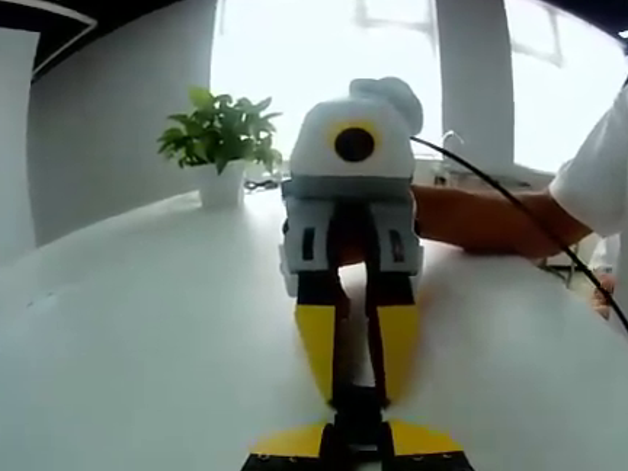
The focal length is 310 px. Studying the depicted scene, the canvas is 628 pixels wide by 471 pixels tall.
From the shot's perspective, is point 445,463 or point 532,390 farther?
point 532,390

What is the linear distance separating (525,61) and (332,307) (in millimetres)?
2754

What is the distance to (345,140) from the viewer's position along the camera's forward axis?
163 mm

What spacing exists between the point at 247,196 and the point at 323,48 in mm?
1675

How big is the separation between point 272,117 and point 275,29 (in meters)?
1.723

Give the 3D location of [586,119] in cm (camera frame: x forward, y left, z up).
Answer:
(177.8, -229.5, 115.4)

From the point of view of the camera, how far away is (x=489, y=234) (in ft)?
1.035

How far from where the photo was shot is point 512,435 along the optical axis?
95 millimetres

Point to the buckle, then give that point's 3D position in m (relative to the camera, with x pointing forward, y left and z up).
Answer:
(358, 410), at (0.124, -0.019, -0.079)

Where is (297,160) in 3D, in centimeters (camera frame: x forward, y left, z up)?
(17.2, 1.0, 4.3)

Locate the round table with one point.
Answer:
(86, 396)

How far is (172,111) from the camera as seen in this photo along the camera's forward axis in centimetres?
198.6

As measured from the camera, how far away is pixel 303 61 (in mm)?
2053

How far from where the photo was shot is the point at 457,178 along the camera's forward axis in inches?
78.80

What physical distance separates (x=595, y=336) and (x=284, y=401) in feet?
0.743

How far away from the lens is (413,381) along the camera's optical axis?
0.143 metres

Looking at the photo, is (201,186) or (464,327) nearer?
(464,327)

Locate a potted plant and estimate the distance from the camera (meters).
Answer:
[221, 146], 0.773 meters

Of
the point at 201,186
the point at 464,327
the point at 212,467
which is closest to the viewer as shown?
the point at 212,467

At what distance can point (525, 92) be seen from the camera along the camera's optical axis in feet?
6.056
